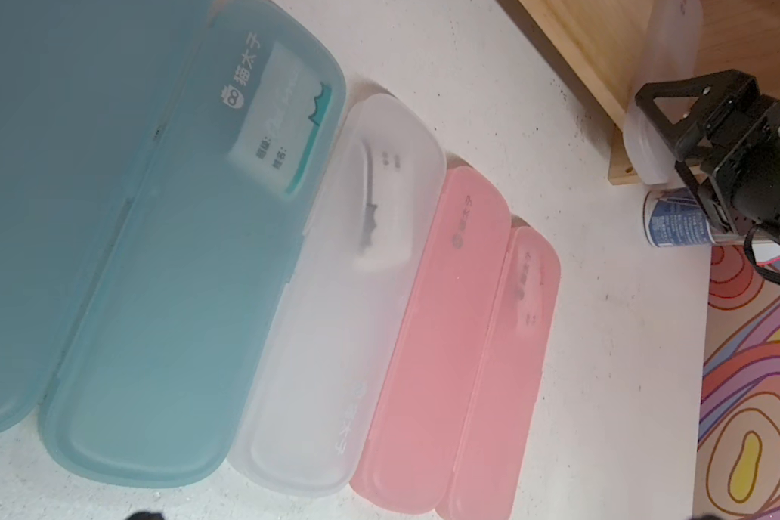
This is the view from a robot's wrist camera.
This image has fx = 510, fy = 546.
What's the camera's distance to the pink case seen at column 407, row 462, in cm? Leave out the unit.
31.5
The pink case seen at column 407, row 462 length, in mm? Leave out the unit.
216
